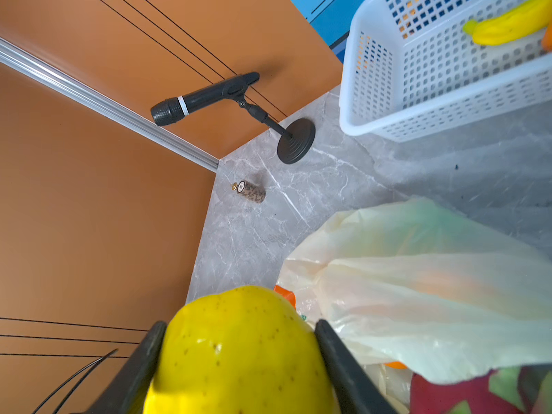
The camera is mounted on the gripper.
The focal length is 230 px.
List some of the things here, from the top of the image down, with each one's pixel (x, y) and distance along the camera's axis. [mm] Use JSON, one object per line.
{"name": "black microphone", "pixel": [171, 110], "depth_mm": 465}
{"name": "black microphone stand", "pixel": [295, 140], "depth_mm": 574}

